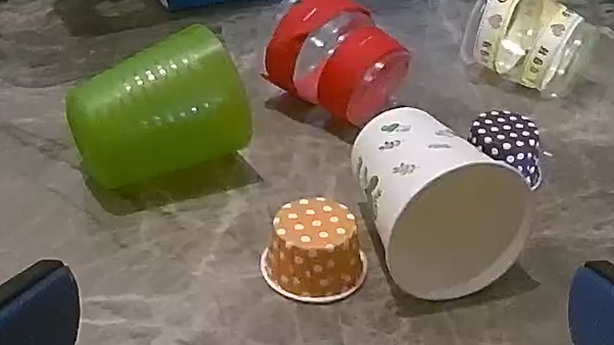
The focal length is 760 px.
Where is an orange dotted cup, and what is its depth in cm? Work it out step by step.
Pixel: (313, 249)
Opposite edges: (313, 197), (313, 303)
Apparent size = 303 - 197 = 106 px
True size ~ 4.9 cm
Depth = focal length * true size / apparent size = 760 * 4.9 / 106 = 35.1 cm
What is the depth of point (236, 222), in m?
0.381
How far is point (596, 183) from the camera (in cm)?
41.9
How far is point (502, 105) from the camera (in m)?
0.491
